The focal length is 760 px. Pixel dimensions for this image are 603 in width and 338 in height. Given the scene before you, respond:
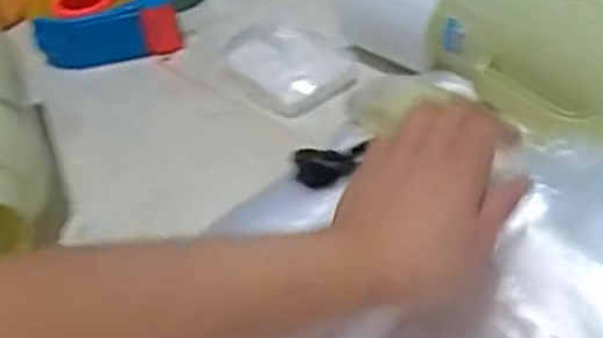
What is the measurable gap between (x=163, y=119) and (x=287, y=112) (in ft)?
0.430

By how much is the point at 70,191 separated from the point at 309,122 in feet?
0.746

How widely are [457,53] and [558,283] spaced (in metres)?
0.275

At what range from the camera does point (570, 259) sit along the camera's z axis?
17.83 inches

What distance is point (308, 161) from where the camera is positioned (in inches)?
22.55

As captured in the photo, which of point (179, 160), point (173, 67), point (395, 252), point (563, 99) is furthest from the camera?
point (173, 67)

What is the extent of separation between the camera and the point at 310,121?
723 mm

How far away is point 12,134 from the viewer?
595mm

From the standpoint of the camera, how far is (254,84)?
74.8 centimetres

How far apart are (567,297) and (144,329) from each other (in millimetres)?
259

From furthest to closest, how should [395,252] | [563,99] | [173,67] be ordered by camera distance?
[173,67]
[563,99]
[395,252]

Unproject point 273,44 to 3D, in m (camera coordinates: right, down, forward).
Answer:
(-0.028, -0.126, 0.765)

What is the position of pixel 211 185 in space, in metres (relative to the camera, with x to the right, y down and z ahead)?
(-0.081, 0.015, 0.686)

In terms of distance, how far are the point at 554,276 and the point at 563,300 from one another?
0.050 ft

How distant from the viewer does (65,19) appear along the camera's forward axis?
0.807 m

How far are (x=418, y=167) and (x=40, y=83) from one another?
55.3cm

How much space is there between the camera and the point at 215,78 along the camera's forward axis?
0.781 metres

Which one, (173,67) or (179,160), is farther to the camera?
(173,67)

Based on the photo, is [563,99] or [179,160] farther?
[179,160]

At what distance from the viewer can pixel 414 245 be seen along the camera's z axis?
382 mm

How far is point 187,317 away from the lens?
314mm

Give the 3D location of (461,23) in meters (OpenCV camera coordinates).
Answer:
(0.138, -0.126, 0.650)

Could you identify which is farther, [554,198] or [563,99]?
[563,99]
